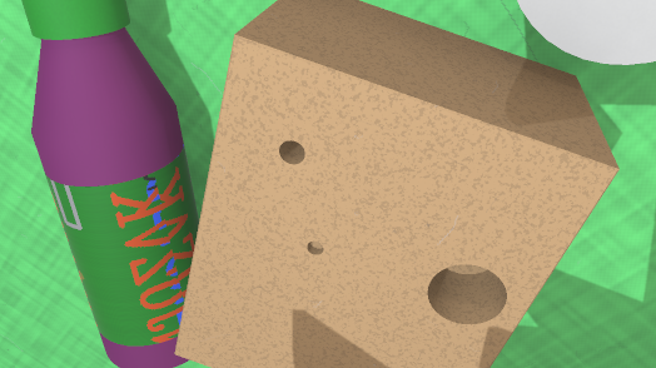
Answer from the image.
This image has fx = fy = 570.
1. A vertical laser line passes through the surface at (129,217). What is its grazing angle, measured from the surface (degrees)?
56
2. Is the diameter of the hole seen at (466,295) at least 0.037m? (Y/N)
N
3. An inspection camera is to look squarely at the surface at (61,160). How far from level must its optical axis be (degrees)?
82
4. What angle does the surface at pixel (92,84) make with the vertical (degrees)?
54
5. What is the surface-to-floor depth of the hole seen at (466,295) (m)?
0.023
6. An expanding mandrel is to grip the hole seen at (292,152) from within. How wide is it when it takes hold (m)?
0.007
